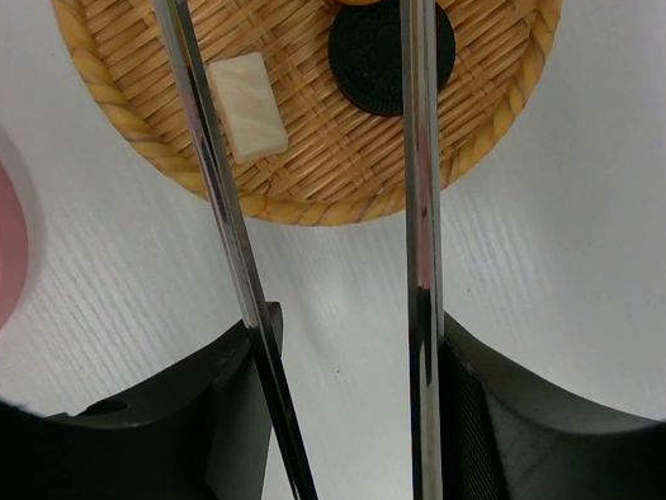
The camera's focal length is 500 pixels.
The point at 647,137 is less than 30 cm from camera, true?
yes
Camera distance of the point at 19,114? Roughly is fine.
roughly 19 cm
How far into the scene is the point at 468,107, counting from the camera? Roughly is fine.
roughly 19 cm
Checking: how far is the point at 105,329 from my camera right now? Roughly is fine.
roughly 21 cm
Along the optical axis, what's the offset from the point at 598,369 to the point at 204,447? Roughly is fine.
roughly -16 cm
